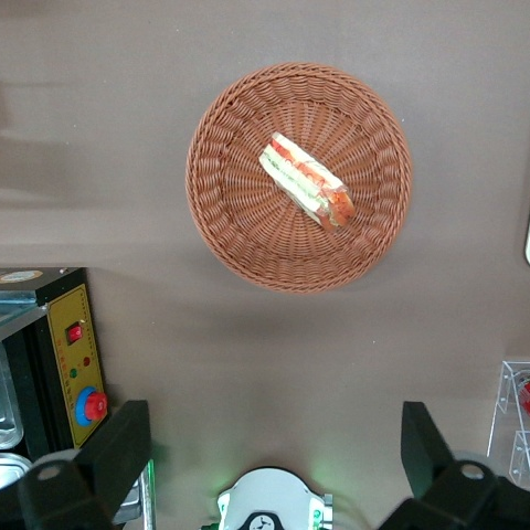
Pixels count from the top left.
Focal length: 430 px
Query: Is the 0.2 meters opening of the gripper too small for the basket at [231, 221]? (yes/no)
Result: Yes
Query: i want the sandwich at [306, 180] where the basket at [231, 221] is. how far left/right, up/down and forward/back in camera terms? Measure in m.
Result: 0.108 left, then 0.035 down, then 0.108 forward
